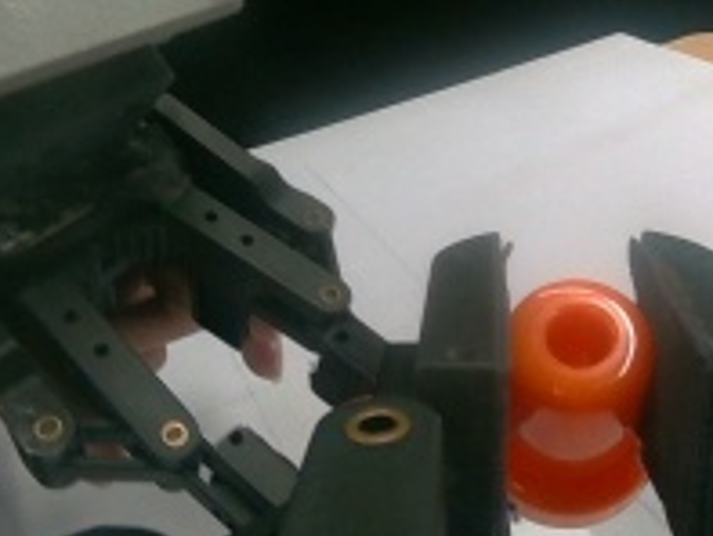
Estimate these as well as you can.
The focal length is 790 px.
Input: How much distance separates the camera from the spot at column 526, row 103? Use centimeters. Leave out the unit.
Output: 53.4
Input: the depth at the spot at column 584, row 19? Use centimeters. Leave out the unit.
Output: 110.0
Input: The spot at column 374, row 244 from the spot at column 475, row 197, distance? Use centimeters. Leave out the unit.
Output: 6.6
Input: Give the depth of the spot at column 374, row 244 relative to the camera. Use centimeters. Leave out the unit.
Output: 41.9
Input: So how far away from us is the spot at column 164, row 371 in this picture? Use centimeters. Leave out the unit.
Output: 36.4
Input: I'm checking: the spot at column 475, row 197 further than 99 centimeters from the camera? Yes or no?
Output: No
